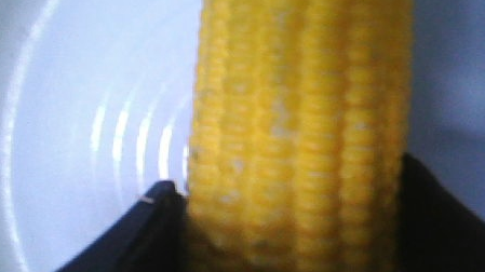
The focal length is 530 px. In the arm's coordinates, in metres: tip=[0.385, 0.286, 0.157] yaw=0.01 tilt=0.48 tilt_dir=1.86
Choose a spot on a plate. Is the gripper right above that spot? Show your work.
Plate: pixel (68, 26)
Where the gripper would land: (296, 216)
Gap right in the image: about -0.070 m
Gap up in the image: about 0.050 m
Image right, in the arm's axes = (cos(yaw), sin(yaw)) = (cos(0.01), sin(0.01)) = (1.000, 0.010)
Image up, in the arm's axes = (-sin(yaw), cos(yaw)) = (-0.010, 1.000)
Move = gap right * image right + gap up * image up = -0.070 * (1.000, 0.010) + 0.050 * (-0.010, 1.000) = (-0.071, 0.049) m
Goal = tip + move = (0.385, 0.286) + (-0.071, 0.049) = (0.314, 0.335) m
Length of the move = sqrt((-0.071)^2 + 0.049^2) = 0.086 m
Lined up (within 0.02 m)? 0.086 >= 0.02, so no
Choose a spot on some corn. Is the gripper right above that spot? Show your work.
Corn: pixel (304, 75)
Where the gripper would land: (296, 216)
Gap right in the image: about 0.005 m
Gap up in the image: about 0.029 m
Image right, in the arm's axes = (cos(yaw), sin(yaw)) = (cos(0.01), sin(0.01)) = (1.000, 0.010)
Image up, in the arm's axes = (-sin(yaw), cos(yaw)) = (-0.010, 1.000)
Move = gap right * image right + gap up * image up = 0.005 * (1.000, 0.010) + 0.029 * (-0.010, 1.000) = (0.005, 0.029) m
Goal = tip + move = (0.385, 0.286) + (0.005, 0.029) = (0.390, 0.315) m
Length of the move = sqrt(0.005^2 + 0.029^2) = 0.029 m
Lined up (within 0.02 m)? 0.029 >= 0.02, so no
